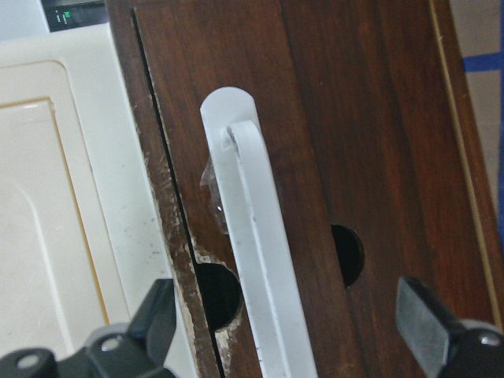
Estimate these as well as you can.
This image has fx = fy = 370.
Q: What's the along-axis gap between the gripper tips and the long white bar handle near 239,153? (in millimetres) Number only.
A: 17
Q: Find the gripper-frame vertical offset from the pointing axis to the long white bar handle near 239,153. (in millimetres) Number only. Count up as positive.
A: 52
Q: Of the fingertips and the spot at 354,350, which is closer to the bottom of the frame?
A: the spot at 354,350
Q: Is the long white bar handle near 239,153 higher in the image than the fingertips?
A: yes
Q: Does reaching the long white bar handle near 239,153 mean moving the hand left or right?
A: left
